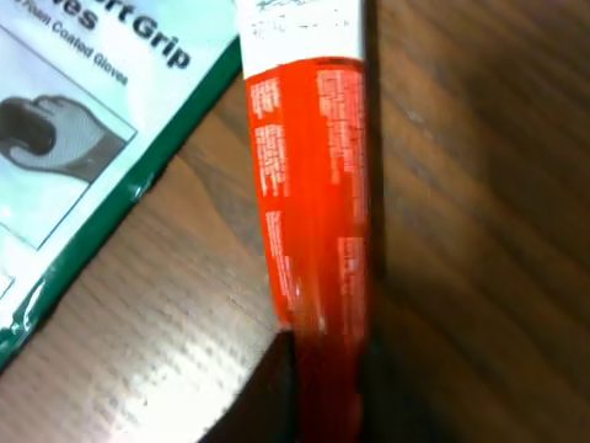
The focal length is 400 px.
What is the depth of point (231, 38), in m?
0.100
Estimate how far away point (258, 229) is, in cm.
10.3
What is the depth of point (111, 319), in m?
0.102
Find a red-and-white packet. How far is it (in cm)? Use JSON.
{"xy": [307, 211], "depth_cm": 8.2}
